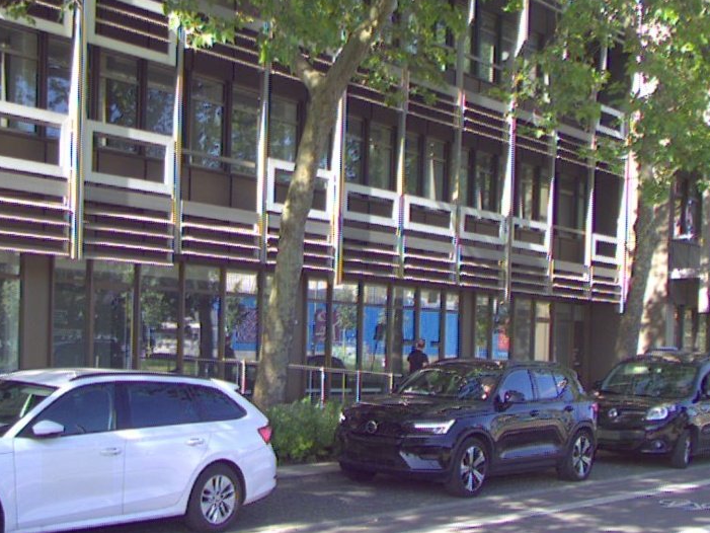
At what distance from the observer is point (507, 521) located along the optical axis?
1034 centimetres

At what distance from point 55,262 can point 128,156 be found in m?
2.78

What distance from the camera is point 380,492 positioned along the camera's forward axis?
39.2 feet

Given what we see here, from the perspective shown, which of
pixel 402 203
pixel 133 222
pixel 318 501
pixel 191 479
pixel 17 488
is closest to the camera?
pixel 17 488

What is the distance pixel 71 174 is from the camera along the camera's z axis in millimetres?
18035

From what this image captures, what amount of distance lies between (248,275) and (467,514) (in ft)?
46.1

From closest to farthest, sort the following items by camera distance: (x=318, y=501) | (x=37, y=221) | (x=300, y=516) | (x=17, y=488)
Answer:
(x=17, y=488), (x=300, y=516), (x=318, y=501), (x=37, y=221)

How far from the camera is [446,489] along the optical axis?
1243 cm

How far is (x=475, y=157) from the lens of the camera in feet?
101

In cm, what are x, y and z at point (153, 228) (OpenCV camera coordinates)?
(-397, -74, 1962)

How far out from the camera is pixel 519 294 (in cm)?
3240

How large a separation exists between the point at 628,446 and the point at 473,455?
4.99 m

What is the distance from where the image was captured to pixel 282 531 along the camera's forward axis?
9400 mm

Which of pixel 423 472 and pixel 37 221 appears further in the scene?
pixel 37 221

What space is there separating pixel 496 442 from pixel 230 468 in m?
4.47

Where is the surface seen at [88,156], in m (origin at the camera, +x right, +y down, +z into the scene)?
(-4.94, -1.99, 18.40)

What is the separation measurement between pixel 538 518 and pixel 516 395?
8.31 feet

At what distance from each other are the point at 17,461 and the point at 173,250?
45.6 ft

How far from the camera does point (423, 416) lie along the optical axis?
12.1 metres

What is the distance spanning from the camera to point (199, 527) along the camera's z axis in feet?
30.2

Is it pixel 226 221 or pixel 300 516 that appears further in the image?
pixel 226 221

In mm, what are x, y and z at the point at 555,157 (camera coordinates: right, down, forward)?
(5797, -3064, 31973)

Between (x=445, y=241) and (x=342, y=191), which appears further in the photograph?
(x=445, y=241)
